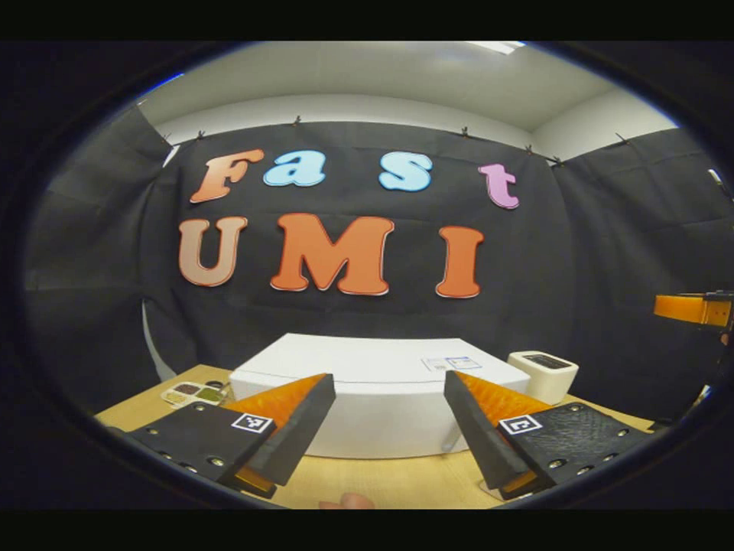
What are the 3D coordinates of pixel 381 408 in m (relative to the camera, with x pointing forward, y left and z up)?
(0.285, -0.018, -0.203)

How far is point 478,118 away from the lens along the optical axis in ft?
3.283

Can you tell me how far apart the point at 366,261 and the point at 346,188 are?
29.1 centimetres

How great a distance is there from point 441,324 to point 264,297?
0.562 metres

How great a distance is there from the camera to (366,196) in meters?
0.761

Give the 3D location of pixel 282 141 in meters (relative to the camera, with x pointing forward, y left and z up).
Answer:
(0.785, 0.338, 0.596)

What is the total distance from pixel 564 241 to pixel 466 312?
1.642 feet

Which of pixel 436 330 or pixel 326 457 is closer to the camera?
pixel 326 457

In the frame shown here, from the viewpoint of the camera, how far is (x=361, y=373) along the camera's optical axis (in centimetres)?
34.0

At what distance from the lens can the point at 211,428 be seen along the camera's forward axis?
68mm

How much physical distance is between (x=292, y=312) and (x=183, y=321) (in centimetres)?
49.3

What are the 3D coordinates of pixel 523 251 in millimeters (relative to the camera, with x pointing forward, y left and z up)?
(692, -519, 95)

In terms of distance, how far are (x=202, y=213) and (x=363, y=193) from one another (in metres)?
0.612

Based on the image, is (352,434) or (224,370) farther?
(224,370)

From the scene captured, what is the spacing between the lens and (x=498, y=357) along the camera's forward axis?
25.87 inches

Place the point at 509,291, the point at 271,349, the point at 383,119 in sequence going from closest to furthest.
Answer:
the point at 271,349, the point at 509,291, the point at 383,119

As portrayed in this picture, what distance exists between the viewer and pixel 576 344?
1.993 feet

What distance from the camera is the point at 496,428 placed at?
0.255 feet

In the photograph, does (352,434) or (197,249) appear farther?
(197,249)

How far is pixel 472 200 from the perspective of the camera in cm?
73.4

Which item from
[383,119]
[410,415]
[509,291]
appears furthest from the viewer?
[383,119]

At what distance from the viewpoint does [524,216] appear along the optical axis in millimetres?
708

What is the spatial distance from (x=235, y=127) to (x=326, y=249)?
91.1cm
